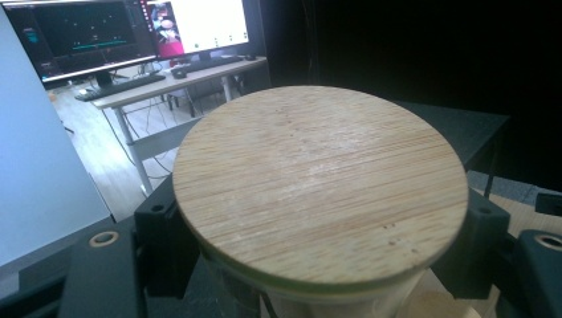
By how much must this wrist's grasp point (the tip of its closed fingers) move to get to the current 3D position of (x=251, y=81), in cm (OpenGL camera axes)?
(-21.1, 53.6, -184.1)

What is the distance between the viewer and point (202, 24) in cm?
181.3

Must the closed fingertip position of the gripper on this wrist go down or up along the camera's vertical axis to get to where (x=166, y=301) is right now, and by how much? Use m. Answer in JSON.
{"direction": "down", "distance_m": 0.086}

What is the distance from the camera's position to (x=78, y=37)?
1433 millimetres

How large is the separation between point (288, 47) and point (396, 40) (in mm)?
561

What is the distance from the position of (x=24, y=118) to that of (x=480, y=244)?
5.737 ft

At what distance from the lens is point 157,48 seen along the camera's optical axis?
1746 mm

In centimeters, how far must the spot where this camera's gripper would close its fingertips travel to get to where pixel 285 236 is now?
6.6

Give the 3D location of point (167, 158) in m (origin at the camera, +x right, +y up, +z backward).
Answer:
(-0.983, 0.008, -2.496)

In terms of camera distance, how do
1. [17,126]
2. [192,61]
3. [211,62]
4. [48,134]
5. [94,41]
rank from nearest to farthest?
1. [17,126]
2. [48,134]
3. [94,41]
4. [211,62]
5. [192,61]

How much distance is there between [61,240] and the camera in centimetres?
150.8

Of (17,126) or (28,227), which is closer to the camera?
(17,126)

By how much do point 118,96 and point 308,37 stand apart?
1.020 meters

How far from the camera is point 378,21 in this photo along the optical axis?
1245 millimetres

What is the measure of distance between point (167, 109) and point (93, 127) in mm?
1024

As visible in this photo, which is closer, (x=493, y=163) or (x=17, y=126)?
(x=493, y=163)

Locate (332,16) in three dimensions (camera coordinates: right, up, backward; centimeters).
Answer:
(25.6, 71.5, -143.5)

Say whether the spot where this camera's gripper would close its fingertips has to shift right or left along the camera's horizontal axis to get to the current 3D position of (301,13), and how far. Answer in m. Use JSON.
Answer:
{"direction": "right", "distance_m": 0.098}

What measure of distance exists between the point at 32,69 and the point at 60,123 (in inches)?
10.29

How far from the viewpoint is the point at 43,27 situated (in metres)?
1.322

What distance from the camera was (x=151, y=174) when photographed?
7.409 feet

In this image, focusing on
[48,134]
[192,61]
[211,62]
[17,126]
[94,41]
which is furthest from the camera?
[192,61]

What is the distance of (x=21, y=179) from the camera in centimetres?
134.9

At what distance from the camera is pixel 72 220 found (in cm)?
153.9

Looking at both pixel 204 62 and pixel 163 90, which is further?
pixel 204 62

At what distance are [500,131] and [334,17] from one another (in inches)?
50.28

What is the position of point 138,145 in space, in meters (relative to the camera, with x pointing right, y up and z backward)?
(-0.878, 0.087, -1.769)
